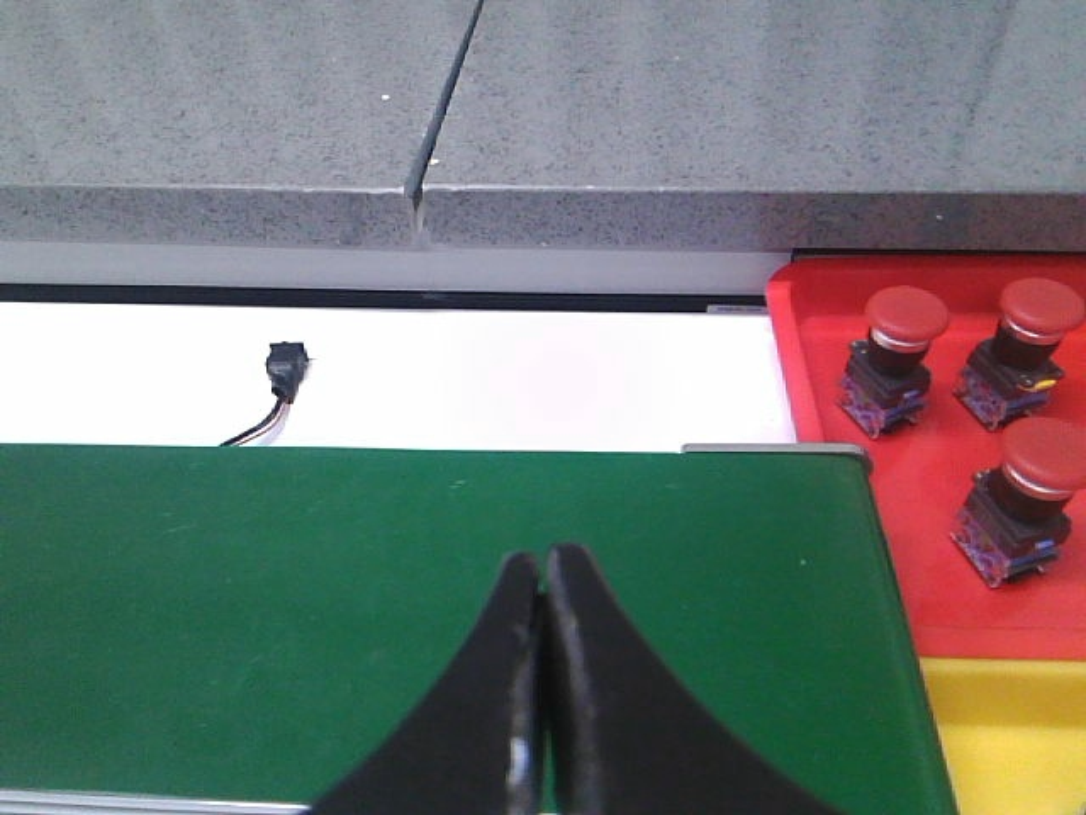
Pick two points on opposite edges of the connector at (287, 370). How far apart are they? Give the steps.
True size ≈ 3.7 cm
Opposite edges: (287, 343), (287, 403)
Size in the image = 403 - 343 = 60 px
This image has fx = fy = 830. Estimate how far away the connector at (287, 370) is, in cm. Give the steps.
Depth = focal length * true size / size in the image = 830 * 3.7 / 60 = 51.2 cm
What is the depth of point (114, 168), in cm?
49.1
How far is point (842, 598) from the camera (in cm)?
31.0
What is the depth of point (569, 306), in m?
0.538
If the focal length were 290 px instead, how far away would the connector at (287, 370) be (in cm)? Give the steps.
Depth = focal length * true size / size in the image = 290 * 3.7 / 60 = 17.9 cm
